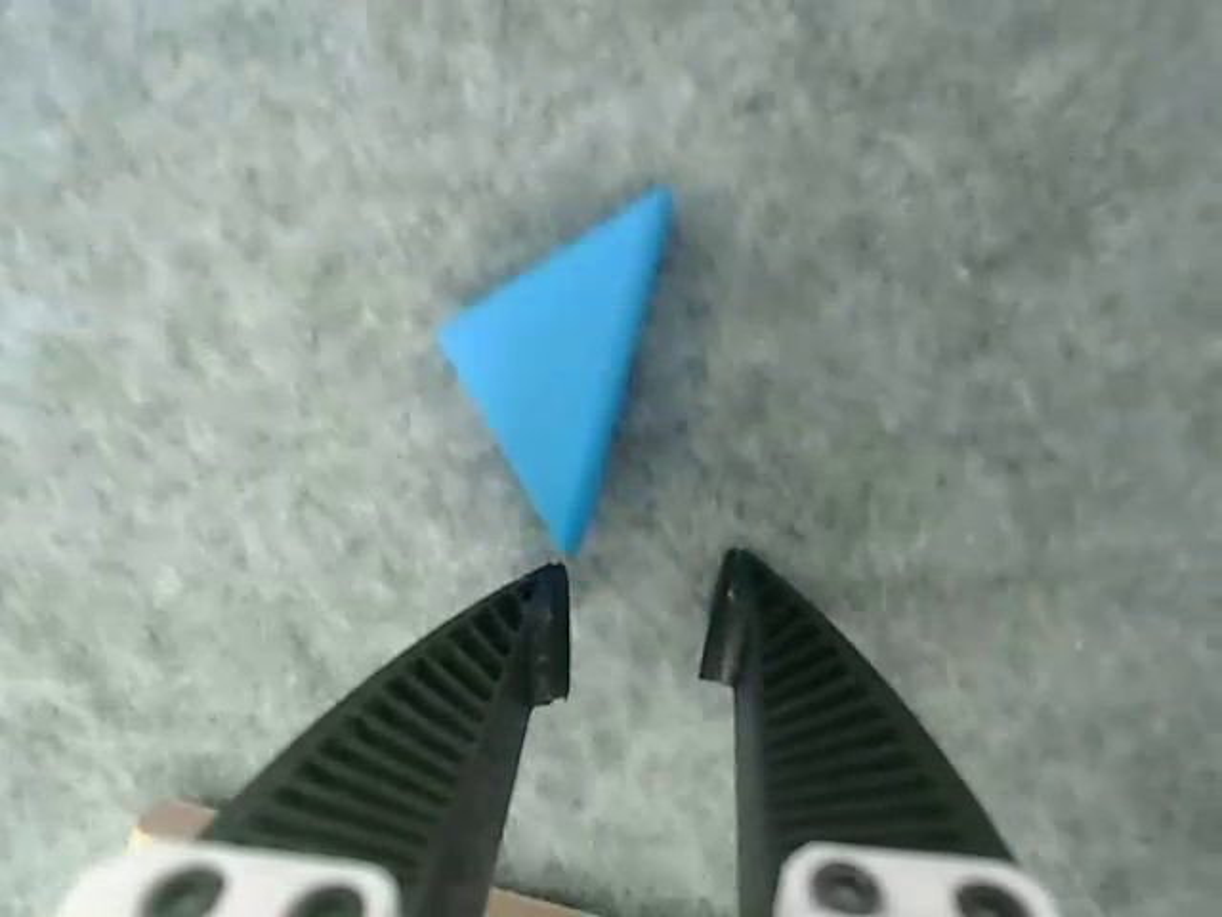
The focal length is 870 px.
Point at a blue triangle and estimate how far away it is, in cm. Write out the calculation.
Position in the image: (562, 383)
Opposite edges: (443, 325), (631, 375)
Apparent size = √((631 - 443)² + (375 - 325)²) = 195 px
Physical size ≈ 2.5 cm
Distance = focal length × physical size / apparent size = 870 × 2.5 / 195 = 11.2 cm
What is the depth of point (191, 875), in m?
0.073
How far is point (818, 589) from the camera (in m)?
0.118
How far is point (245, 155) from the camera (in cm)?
11.7
